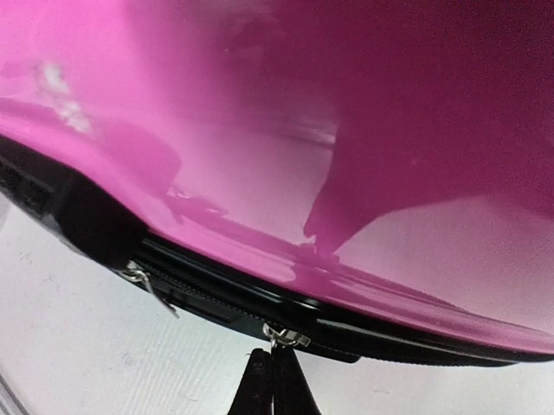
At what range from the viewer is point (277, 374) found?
2.96 inches

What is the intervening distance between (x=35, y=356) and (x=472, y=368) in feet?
1.265

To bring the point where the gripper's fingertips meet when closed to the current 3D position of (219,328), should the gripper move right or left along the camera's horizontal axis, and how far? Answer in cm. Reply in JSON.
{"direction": "left", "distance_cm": 3.8}

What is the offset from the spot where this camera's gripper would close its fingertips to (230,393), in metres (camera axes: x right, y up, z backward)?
(-0.029, -0.079, -0.086)

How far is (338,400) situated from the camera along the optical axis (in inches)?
6.65

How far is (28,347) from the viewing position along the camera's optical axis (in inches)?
8.25

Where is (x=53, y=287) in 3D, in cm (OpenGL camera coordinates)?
(-21.3, -7.7, -23.0)

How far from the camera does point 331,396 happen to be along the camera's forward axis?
171mm

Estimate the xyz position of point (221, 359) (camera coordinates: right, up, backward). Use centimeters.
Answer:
(-3.5, -10.7, -19.1)

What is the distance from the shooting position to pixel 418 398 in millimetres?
160

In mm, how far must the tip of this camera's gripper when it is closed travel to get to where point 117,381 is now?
182

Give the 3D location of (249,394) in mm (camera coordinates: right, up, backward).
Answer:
(-5, -47, -64)

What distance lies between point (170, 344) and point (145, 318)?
29mm

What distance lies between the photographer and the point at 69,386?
192mm

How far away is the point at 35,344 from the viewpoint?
21.0 cm

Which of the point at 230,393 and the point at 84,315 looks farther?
the point at 84,315

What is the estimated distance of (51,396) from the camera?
0.621ft

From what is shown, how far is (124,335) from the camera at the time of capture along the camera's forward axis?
0.205m

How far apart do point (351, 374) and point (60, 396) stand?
0.258 metres

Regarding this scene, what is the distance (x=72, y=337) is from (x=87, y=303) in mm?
39

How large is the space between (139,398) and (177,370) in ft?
0.145

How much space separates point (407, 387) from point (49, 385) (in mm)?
310
